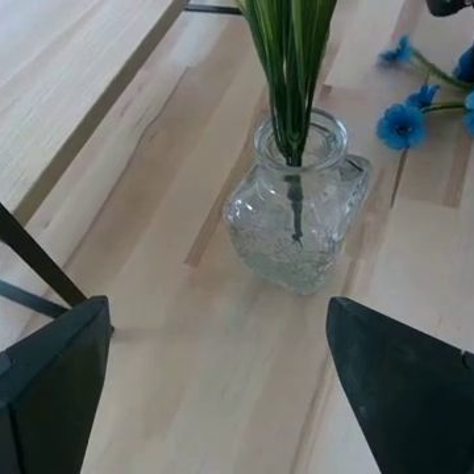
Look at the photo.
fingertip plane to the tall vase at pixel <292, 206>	11.8cm
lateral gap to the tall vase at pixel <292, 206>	Right 4.7cm
